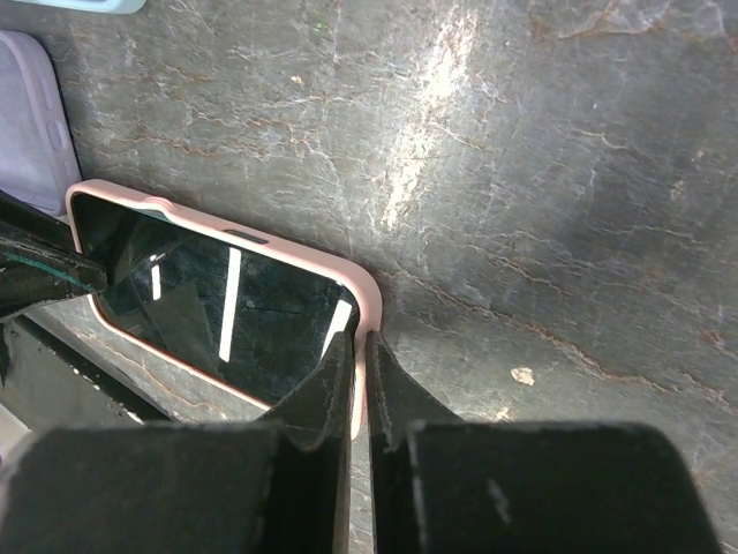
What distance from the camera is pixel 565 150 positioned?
0.355 feet

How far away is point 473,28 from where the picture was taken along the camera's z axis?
0.107 metres

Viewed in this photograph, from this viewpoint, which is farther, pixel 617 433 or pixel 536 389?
pixel 536 389

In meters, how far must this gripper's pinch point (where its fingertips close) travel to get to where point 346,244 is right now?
0.032

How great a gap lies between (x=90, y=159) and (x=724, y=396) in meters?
0.241

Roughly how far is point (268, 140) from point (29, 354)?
275 mm

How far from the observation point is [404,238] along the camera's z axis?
0.138 m

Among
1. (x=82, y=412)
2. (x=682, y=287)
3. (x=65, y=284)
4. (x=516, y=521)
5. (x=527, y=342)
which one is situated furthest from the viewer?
(x=82, y=412)

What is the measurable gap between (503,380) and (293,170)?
0.095 metres

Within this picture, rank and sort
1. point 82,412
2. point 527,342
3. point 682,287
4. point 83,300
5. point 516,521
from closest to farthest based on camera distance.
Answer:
point 516,521 → point 682,287 → point 527,342 → point 83,300 → point 82,412

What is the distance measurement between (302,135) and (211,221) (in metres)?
0.051

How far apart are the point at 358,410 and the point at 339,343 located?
4.3 cm

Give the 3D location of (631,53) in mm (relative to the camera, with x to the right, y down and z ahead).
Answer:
(57, -48, 95)

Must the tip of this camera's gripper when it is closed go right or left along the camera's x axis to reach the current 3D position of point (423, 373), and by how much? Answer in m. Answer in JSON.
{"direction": "right", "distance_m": 0.022}

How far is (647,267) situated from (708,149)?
29 mm

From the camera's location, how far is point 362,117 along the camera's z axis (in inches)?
5.09

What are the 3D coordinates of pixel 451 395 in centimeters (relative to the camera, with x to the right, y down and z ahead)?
(2.9, 4.0, 15.3)

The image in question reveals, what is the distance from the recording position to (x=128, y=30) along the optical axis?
0.515ft

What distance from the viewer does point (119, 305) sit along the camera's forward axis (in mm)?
210

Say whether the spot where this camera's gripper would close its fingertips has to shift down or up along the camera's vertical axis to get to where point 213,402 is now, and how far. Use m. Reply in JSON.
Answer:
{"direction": "down", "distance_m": 0.041}

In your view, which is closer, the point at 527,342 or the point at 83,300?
the point at 527,342

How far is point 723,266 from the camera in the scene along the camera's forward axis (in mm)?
102

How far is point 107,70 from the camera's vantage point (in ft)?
0.556

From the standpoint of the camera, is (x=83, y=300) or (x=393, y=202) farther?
(x=83, y=300)

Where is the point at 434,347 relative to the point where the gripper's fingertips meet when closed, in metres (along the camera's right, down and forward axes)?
(0.024, 0.002, 0.000)

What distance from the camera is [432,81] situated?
116 mm

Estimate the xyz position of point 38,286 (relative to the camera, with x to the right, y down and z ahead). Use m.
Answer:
(-0.134, 0.004, 0.182)
